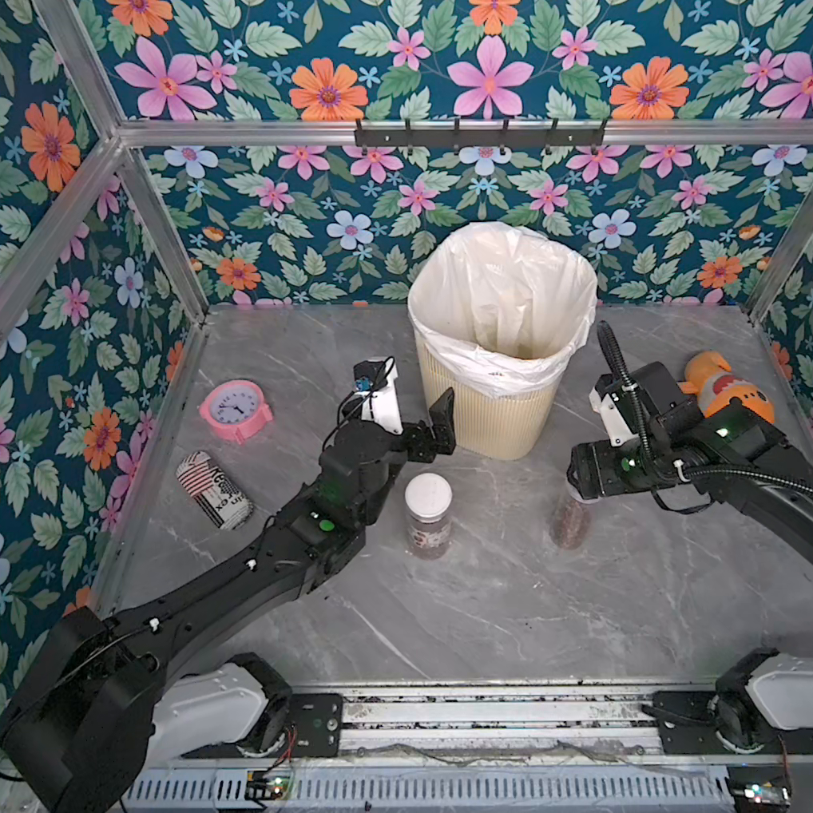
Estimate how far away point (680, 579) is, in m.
0.88
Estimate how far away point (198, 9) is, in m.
0.81
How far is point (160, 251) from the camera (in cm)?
111.5
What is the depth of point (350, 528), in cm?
62.9
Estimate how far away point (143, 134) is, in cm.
92.8
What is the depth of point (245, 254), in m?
1.16
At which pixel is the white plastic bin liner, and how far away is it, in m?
(510, 307), 0.987 m
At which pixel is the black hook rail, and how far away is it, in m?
(408, 136), 0.938 m
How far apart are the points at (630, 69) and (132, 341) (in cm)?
94.3
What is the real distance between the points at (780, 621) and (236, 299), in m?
1.13
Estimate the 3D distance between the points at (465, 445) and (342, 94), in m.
0.59
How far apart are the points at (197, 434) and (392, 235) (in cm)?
51.2
